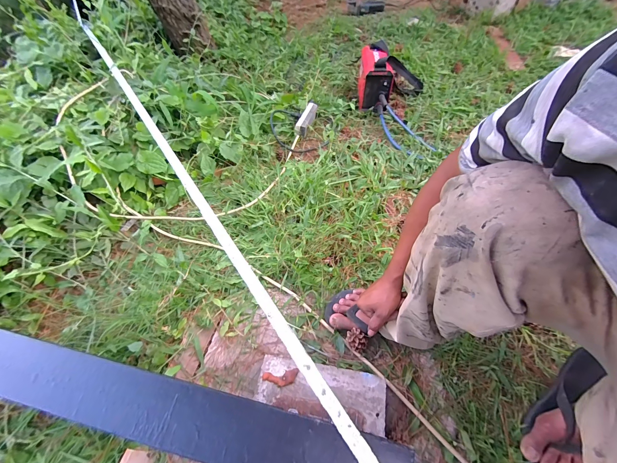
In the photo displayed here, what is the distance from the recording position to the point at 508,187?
8.86 inches

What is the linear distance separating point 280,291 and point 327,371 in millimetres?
236

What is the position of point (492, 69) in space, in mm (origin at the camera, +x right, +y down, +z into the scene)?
(905, -793, 1303)

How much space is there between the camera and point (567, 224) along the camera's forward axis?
0.207 meters

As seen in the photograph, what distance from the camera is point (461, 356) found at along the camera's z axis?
1.942 feet

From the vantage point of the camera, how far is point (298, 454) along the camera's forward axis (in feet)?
1.118

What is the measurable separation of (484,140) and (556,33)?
208.7cm

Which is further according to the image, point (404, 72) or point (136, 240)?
point (404, 72)

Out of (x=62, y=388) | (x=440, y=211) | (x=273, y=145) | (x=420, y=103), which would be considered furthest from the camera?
(x=420, y=103)

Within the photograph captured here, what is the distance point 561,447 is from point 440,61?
1549 mm

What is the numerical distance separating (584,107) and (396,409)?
583 mm

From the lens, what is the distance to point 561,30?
5.115 ft

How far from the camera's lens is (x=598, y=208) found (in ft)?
0.585

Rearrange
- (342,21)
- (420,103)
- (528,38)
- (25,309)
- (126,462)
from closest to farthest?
(126,462) < (25,309) < (420,103) < (528,38) < (342,21)

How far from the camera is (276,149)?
41.41 inches

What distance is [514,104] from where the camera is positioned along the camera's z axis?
9.72 inches

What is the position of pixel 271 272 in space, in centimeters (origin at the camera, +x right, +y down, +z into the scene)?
(-10.0, 11.1, 72.2)

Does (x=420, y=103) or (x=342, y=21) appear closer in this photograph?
(x=420, y=103)

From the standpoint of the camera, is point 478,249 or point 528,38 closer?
point 478,249

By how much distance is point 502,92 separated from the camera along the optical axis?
1.190m

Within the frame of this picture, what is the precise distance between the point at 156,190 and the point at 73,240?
281mm

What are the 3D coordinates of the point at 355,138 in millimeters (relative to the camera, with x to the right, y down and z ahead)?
(186, -367, 1058)

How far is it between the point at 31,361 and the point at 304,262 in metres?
0.517
